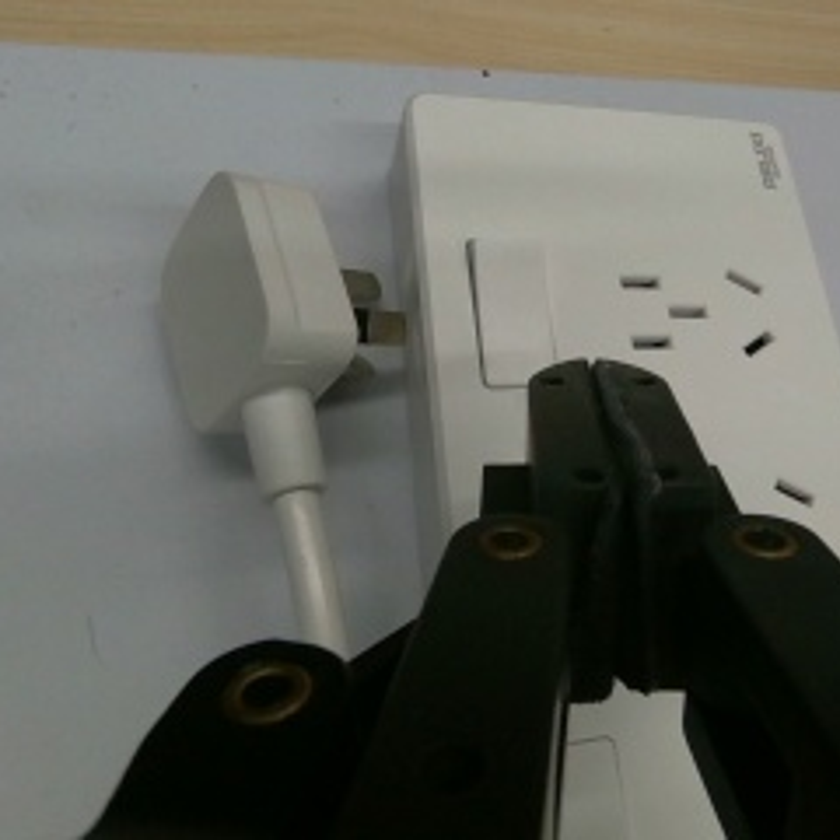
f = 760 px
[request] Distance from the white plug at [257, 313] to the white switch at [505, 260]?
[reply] 4.7 cm
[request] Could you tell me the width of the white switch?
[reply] 1.3 cm
